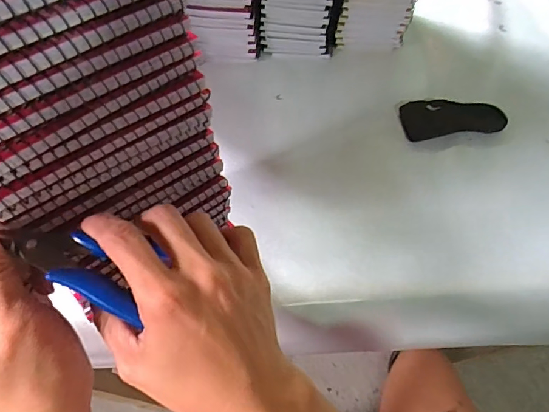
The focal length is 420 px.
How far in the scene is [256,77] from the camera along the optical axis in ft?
1.787

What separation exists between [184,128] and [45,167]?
8.1cm

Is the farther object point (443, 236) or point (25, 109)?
point (443, 236)

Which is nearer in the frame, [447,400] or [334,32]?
[447,400]

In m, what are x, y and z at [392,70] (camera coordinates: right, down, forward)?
(0.156, -0.178, 0.562)

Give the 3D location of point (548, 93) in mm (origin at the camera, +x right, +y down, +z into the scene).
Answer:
(339, -140, 532)

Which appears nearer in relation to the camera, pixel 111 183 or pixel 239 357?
pixel 239 357

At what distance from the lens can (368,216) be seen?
42.1cm

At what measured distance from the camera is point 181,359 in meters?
0.190

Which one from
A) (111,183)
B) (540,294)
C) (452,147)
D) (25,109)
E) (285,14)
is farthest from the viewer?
(285,14)

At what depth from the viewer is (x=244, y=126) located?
19.38 inches

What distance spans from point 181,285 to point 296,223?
0.232 metres

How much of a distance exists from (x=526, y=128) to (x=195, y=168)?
1.357ft

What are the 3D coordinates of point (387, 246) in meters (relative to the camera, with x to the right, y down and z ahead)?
(0.107, 0.038, 0.402)

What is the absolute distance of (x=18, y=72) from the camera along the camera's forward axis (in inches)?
6.62

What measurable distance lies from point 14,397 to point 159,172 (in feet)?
0.453

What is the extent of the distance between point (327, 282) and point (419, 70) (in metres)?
0.336

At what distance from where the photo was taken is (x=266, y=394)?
0.201m

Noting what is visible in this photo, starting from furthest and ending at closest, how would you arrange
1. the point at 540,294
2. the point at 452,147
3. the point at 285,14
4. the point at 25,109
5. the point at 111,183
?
the point at 285,14 → the point at 452,147 → the point at 540,294 → the point at 111,183 → the point at 25,109

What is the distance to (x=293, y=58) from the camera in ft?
1.894

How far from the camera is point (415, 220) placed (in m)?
0.420

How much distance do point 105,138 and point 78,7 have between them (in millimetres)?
65

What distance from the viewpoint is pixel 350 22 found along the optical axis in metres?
0.550
